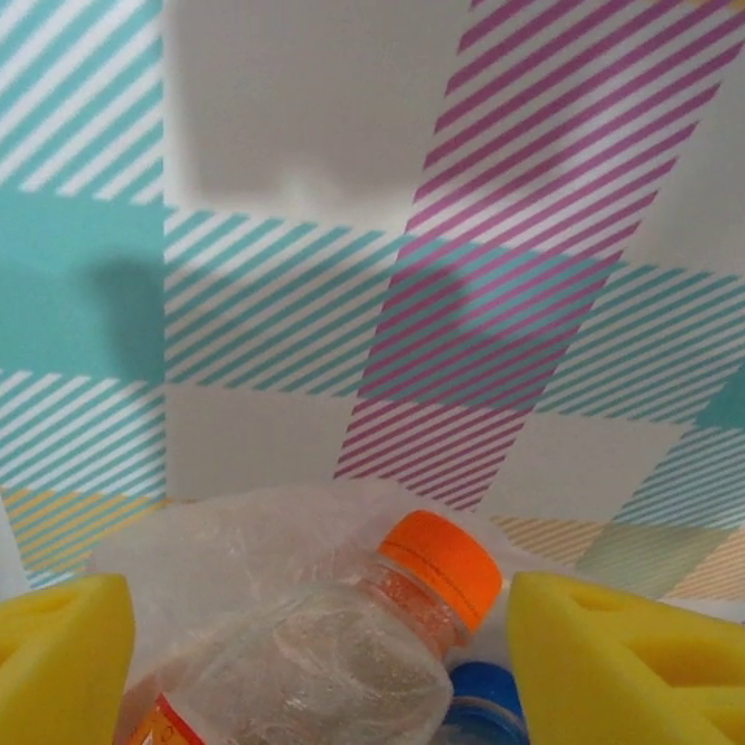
**Question:** How far vertically does the blue cap at (486, 689) sit from the gripper's forward line, in the gripper's own frame?
**Answer:** down: 10.3 cm

**Question:** Going 6 cm along the direction the fingers point: short of the orange cap at (444, 565) still? Write 1 for yes and 0 for no.
**Answer:** 0

**Question:** Compute the distance along the gripper's forward axis from the finger tips to the blue cap at (486, 689).
**Answer:** 6.1 cm

**Question:** Say whether the arm needs to shift left or right to align with the blue cap at (486, 689).
**Answer:** right

